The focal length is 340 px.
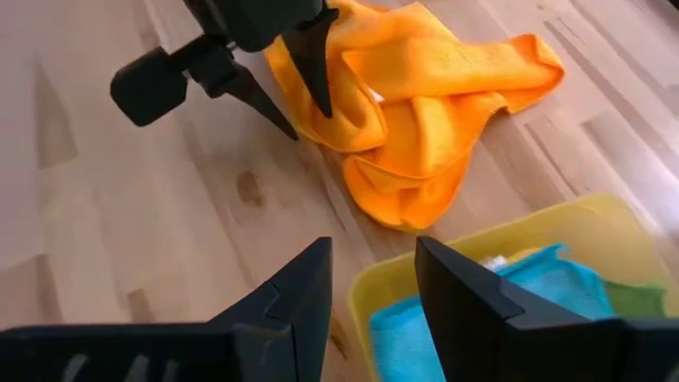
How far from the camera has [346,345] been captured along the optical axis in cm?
24.2

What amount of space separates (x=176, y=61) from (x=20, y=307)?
0.21 metres

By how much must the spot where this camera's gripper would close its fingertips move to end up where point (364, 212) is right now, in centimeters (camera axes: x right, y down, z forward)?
(0.4, -0.2, 16.5)

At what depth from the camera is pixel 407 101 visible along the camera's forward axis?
26.0cm

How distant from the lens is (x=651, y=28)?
0.35m

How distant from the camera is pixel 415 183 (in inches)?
9.74

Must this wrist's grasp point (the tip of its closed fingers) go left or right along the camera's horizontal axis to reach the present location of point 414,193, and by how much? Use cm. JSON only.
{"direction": "right", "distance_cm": 4.0}

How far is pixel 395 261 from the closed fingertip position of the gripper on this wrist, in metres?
0.16

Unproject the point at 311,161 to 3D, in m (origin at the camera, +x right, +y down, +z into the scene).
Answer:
(-0.029, -0.025, 0.287)

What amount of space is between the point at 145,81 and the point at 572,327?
0.729 ft

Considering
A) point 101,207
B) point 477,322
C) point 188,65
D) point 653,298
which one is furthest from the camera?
point 101,207

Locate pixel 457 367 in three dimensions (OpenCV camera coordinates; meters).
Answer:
(0.025, 0.039, 0.077)

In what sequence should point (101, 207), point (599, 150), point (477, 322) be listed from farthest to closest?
point (599, 150) > point (101, 207) > point (477, 322)

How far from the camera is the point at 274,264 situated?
258 millimetres

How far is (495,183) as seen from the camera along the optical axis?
0.942 ft

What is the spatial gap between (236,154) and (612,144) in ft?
1.08

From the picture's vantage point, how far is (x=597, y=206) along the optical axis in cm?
28.4

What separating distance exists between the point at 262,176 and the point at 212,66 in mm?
101

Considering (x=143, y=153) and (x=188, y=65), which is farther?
(x=143, y=153)

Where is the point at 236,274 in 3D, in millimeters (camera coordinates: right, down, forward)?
(-82, 61, 255)

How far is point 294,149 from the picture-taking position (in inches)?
11.45

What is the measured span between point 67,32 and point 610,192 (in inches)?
20.24

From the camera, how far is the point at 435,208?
25.6 cm

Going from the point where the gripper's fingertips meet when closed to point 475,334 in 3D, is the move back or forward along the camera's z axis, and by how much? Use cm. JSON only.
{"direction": "back", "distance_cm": 4.1}

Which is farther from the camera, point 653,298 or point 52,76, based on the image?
point 52,76

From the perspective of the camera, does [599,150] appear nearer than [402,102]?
No

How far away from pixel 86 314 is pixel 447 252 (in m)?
0.27
